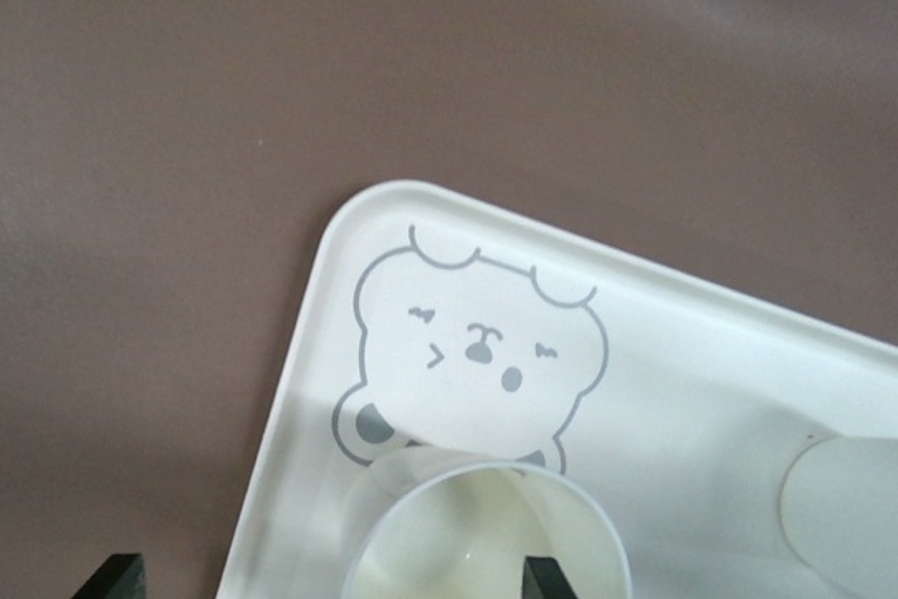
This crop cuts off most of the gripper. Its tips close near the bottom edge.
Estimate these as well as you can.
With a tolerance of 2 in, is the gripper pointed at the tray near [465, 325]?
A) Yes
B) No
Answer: B
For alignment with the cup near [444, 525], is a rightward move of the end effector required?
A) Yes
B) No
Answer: A
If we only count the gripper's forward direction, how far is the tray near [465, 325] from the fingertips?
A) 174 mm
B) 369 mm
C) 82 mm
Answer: C
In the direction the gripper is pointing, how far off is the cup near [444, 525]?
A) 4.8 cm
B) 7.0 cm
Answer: B
